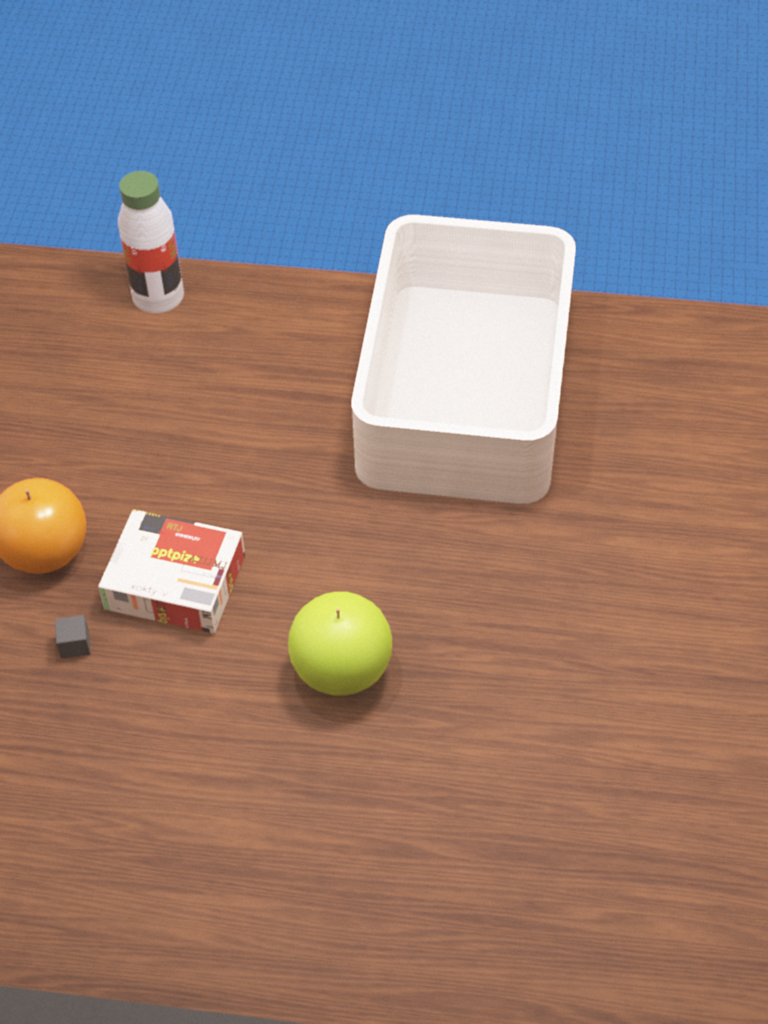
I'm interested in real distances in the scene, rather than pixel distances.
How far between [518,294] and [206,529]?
1.149ft

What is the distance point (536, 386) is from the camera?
1356mm

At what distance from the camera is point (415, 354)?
137.9 centimetres

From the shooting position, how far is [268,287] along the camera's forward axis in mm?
1430

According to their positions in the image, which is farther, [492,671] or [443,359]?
[443,359]

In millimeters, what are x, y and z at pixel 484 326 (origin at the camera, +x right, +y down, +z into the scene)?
(82, -151, 1395)

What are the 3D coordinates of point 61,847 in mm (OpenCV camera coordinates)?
(-212, 220, 1128)

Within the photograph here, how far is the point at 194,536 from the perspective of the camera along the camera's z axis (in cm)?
124.0

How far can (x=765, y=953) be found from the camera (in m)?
1.076

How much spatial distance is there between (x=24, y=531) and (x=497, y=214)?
1.707 m

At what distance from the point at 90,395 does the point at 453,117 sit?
1709mm

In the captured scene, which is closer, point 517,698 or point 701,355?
point 517,698

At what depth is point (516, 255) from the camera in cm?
137.9

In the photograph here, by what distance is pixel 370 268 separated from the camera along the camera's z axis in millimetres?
2718

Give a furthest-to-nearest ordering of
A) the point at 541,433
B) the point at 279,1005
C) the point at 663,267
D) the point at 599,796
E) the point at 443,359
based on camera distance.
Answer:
1. the point at 663,267
2. the point at 443,359
3. the point at 541,433
4. the point at 599,796
5. the point at 279,1005

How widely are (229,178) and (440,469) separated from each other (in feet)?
5.539

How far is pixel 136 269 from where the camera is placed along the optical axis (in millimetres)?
1378
